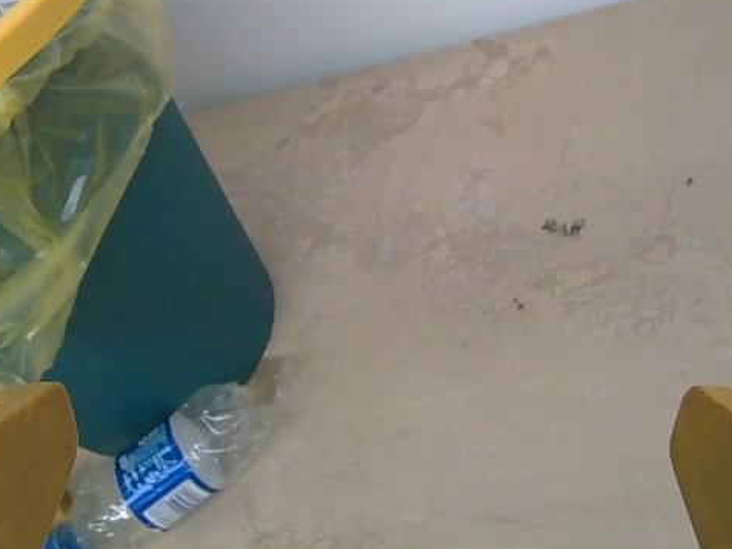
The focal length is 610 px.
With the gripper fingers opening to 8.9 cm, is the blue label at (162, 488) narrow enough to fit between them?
Yep.
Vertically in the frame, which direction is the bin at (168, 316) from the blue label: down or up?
Up.
